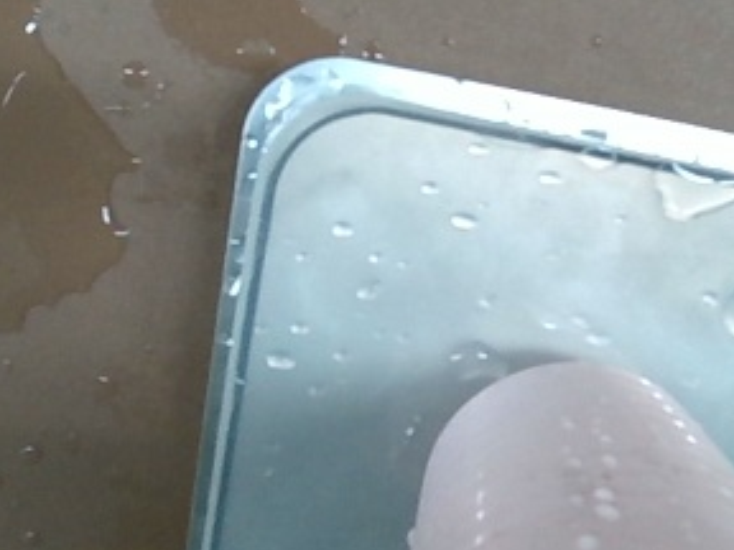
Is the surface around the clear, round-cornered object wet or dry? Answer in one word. Wet
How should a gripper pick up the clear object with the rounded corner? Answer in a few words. Firmly but gently, as it may slip
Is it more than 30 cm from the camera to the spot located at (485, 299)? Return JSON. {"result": false}
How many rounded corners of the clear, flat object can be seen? Just one
